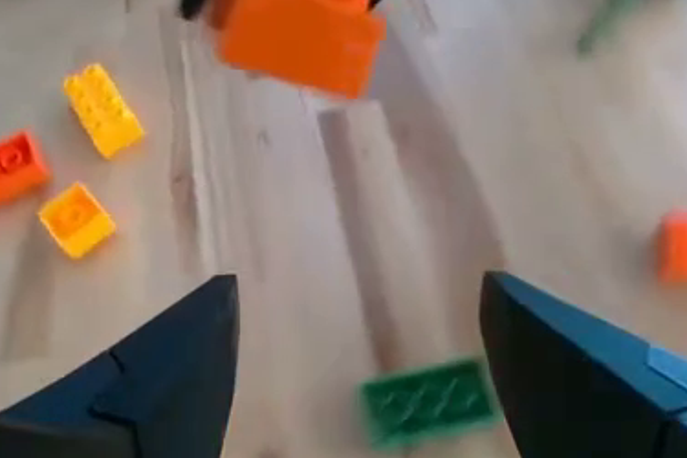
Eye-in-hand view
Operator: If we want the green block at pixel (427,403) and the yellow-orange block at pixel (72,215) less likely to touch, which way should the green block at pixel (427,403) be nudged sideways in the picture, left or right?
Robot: Right.
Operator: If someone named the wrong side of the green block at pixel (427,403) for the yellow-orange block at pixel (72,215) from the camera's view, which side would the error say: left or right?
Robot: Right.
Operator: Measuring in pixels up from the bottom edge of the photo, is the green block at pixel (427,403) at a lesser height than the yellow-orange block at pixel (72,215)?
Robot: Yes.
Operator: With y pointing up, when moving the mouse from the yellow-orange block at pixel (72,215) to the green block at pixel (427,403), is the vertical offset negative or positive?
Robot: Negative.
